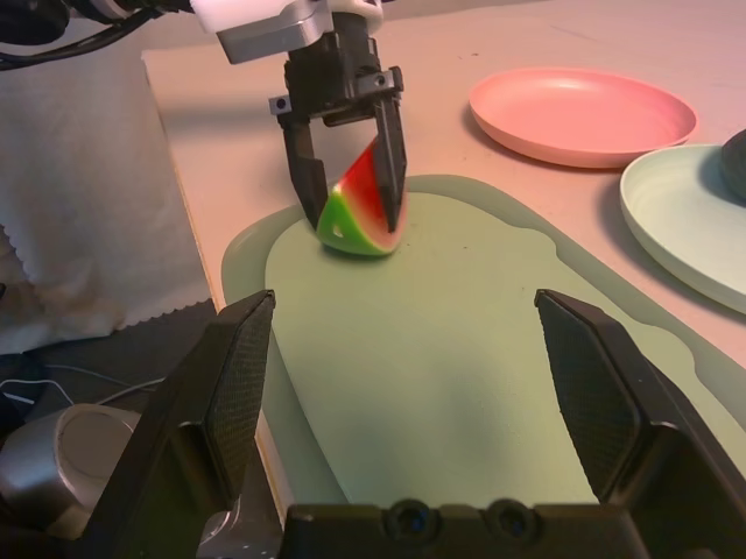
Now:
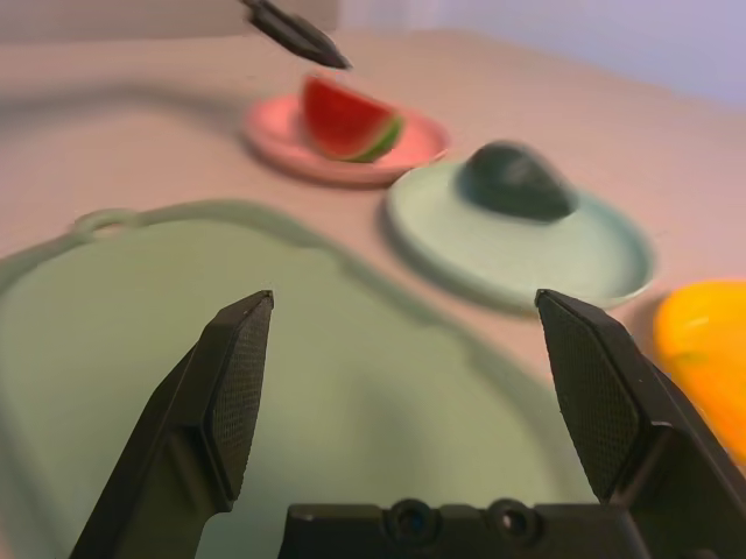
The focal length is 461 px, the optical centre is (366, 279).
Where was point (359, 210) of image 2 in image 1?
[586, 193]
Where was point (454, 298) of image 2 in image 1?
[681, 297]
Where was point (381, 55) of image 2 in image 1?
[623, 22]
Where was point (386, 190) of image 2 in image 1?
[613, 175]
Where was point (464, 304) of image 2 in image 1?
[693, 305]
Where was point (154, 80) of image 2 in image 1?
[390, 61]
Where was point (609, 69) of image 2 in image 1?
out of view
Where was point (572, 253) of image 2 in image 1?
out of view
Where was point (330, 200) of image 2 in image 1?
[551, 182]
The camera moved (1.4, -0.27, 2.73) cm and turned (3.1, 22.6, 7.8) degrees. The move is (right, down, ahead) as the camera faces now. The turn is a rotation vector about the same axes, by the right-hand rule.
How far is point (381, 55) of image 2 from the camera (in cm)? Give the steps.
Same point in image 1: (623, 22)
Lens distortion: small
Corrected for the turn = (623, 22) rotated by (-3.1, -22.6, -7.8) degrees = (386, 63)
Disparity in y = 63 - 55 = 8 px, too small to triangulate
Estimated depth: about 72.7 cm
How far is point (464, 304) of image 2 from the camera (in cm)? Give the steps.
Same point in image 1: (693, 305)
Lens distortion: small
Corrected for the turn = (693, 305) rotated by (-3.1, -22.6, -7.8) degrees = (473, 298)
Disparity in x = 473 - 464 = 9 px, too small to triangulate
Estimated depth: about 28.0 cm
